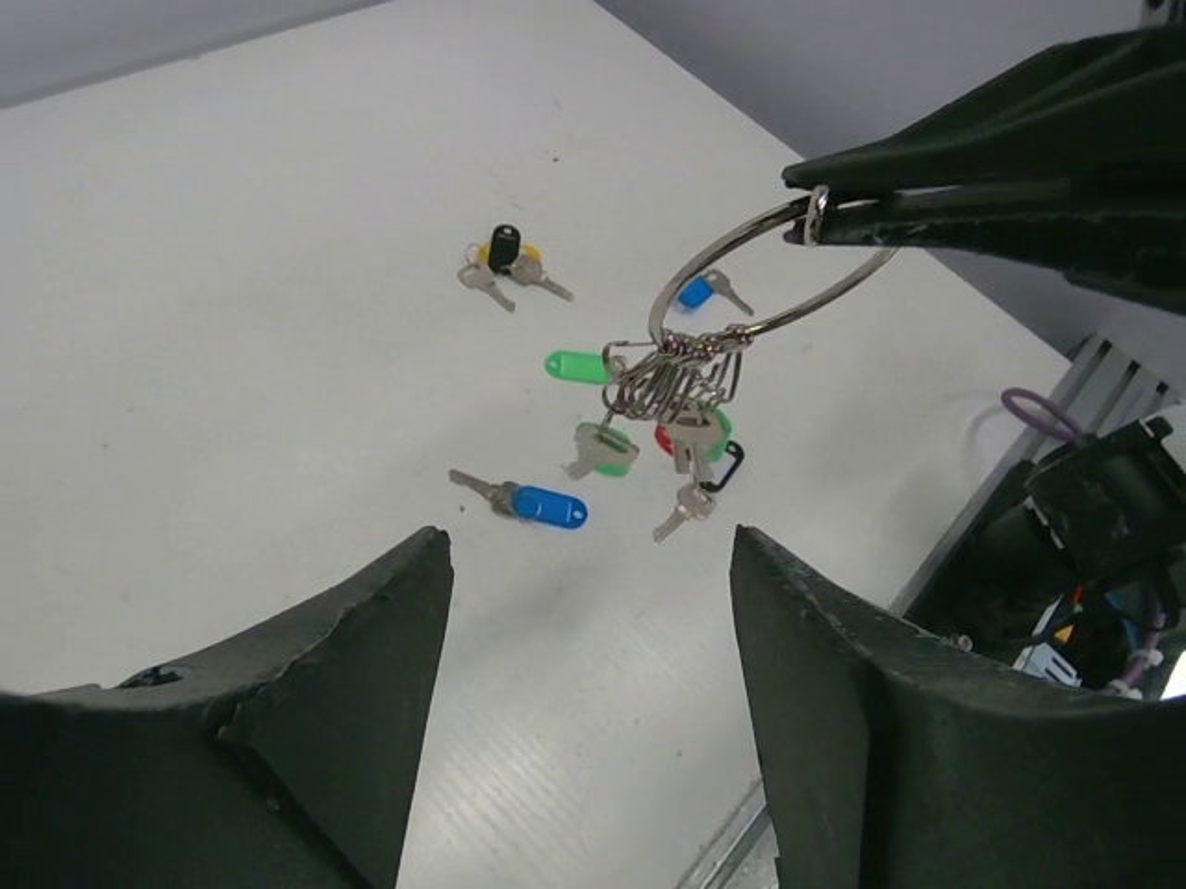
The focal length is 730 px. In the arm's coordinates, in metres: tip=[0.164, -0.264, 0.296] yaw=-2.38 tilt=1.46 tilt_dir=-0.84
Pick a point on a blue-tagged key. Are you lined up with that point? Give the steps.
Blue-tagged key: at (516, 500)
Spot straight below the gripper: (475, 768)
Error right in the image: about 0.009 m
Error up in the image: about 0.156 m
Image right, in the arm's axes = (cos(yaw), sin(yaw)) = (cos(-2.38), sin(-2.38)) = (-0.724, -0.690)
Image up, in the arm's axes = (-sin(yaw), cos(yaw)) = (0.690, -0.724)
Move = error right * image right + error up * image up = 0.009 * (-0.724, -0.690) + 0.156 * (0.690, -0.724) = (0.101, -0.119) m
New position = tip + move = (0.164, -0.264) + (0.101, -0.119) = (0.265, -0.383) m
Distance to move = sqrt(0.101^2 + (-0.119)^2) = 0.156 m
Lined up (within 0.02 m)? 0.156 >= 0.02, so no
